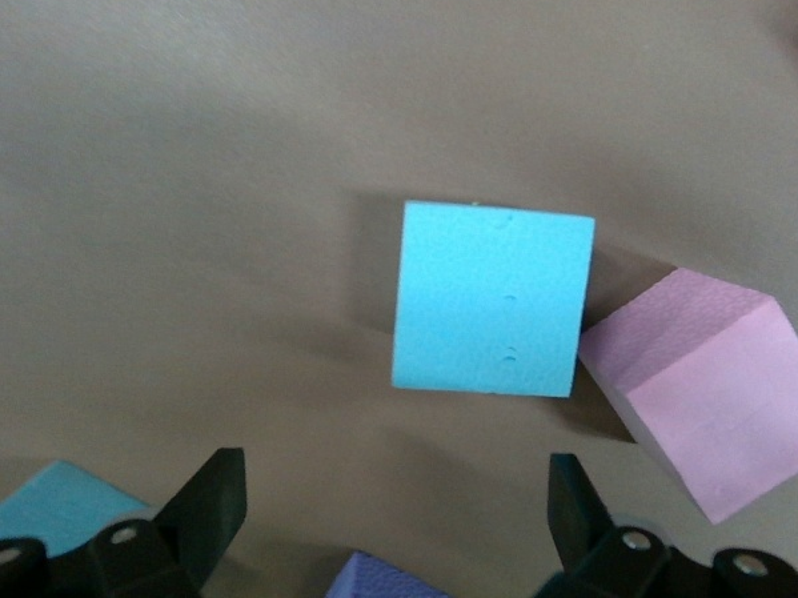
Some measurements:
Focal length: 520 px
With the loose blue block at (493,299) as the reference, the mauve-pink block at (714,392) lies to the right in the picture.
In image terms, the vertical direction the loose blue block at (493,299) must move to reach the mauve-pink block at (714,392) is down.
